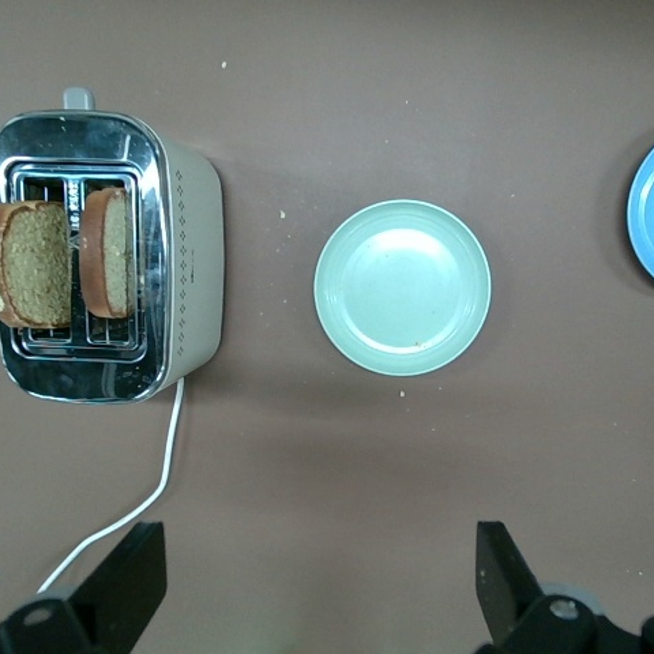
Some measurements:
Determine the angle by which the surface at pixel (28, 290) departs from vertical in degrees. 12 degrees
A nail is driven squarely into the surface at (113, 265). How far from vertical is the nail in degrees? 84 degrees
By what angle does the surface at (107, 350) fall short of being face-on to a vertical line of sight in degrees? 6 degrees
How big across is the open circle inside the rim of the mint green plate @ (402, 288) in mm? 184 mm
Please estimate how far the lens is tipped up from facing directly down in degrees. 9 degrees
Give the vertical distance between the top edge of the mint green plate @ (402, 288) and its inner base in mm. 15 mm
